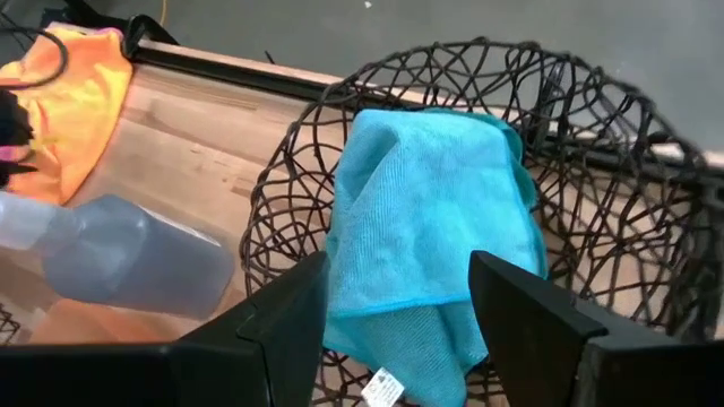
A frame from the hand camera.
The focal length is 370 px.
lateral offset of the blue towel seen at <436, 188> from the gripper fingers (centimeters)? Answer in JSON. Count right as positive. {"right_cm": 3.5}
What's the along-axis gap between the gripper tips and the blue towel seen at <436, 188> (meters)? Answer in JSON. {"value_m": 0.148}
